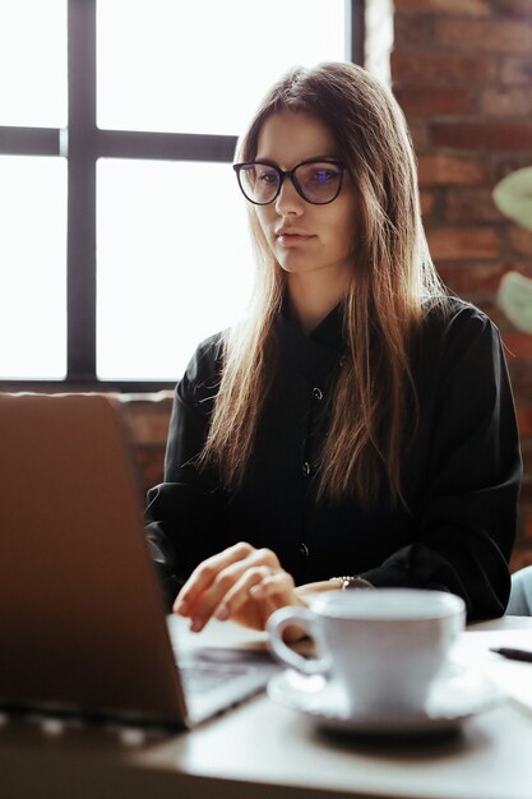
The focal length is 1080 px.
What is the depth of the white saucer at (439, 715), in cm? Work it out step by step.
Edges: (275, 702), (502, 694)
Actual size ≈ 14.5 cm
Size in pixels = √((502 − 275)² + (702 − 694)²) = 227 px
Distance from the camera = focal length × actual size ÷ size in pixels = 1080 × 14.5 ÷ 227 = 69.0 cm
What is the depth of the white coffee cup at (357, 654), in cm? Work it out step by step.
Edges: (266, 629), (464, 629)
Actual size ≈ 12.2 cm
Size in pixels = 464 − 266 = 198 px
Distance from the camera = focal length × actual size ÷ size in pixels = 1080 × 12.2 ÷ 198 = 66.5 cm
